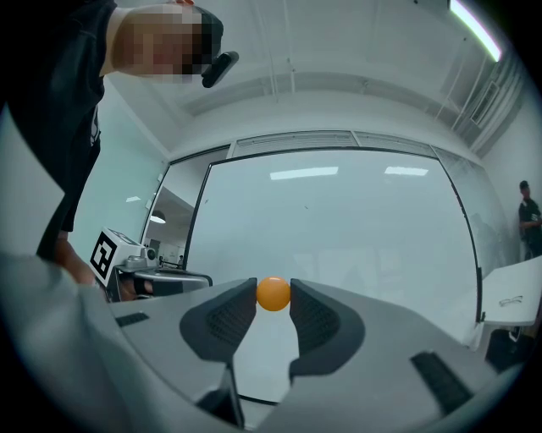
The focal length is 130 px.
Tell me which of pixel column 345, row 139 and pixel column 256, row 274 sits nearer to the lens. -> pixel column 256, row 274
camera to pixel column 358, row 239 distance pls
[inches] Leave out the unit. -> 12.8
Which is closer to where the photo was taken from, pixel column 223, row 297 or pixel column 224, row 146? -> pixel column 223, row 297
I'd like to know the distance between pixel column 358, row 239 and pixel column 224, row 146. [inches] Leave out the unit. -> 53.1
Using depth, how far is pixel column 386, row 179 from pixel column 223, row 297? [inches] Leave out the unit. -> 22.4
